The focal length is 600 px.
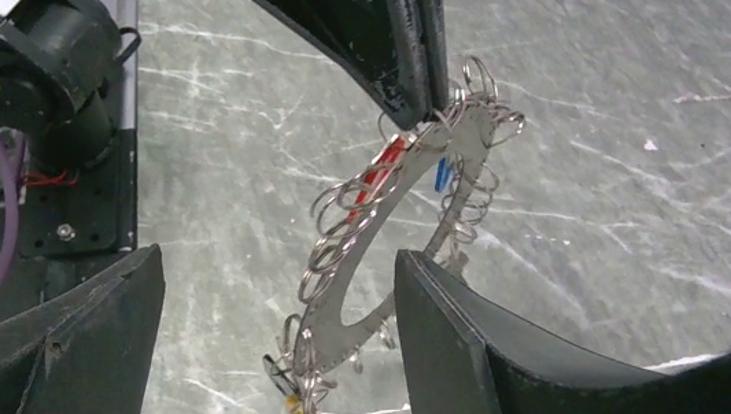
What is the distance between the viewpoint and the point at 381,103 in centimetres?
18.5

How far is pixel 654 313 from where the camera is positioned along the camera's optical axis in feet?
1.48

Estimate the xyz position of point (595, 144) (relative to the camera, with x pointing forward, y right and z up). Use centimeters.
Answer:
(53.0, 19.5, 5.4)

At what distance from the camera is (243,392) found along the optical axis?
383 mm

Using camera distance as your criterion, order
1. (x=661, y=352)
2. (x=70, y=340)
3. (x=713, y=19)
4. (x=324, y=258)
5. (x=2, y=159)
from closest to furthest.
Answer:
(x=70, y=340)
(x=324, y=258)
(x=2, y=159)
(x=661, y=352)
(x=713, y=19)

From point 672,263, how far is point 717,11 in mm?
329

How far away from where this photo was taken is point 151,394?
1.231ft

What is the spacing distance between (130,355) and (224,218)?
1.113ft

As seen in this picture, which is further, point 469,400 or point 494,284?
point 494,284

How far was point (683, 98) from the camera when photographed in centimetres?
57.2

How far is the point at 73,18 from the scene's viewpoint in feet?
1.17

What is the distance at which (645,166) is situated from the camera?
1.713 ft

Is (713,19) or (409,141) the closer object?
(409,141)

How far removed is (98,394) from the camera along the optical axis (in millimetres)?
98

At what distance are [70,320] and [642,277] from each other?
0.45m

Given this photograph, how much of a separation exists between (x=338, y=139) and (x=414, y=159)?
31.3 cm

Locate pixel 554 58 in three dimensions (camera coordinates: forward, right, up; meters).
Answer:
(0.583, 0.178, 0.142)
